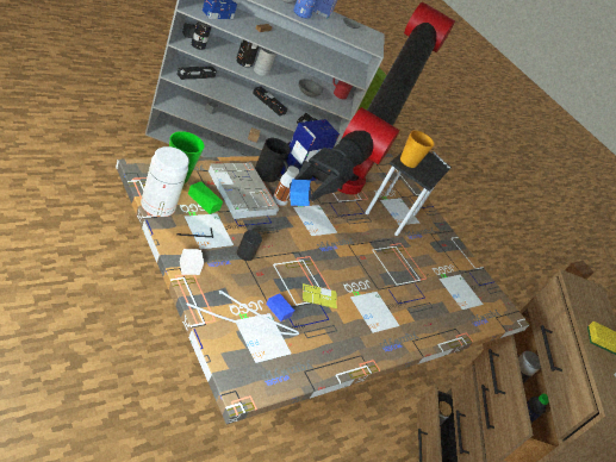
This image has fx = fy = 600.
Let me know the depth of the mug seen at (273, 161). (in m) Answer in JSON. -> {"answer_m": 1.59}
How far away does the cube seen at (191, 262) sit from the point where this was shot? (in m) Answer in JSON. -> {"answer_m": 1.28}
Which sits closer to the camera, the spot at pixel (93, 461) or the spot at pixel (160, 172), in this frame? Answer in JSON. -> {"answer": "spot at pixel (160, 172)"}
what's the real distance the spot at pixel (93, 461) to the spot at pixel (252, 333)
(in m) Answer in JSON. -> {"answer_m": 0.86}
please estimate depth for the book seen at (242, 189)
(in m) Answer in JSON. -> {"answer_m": 1.54}
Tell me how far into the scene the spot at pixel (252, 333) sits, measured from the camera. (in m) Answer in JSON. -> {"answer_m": 1.25}
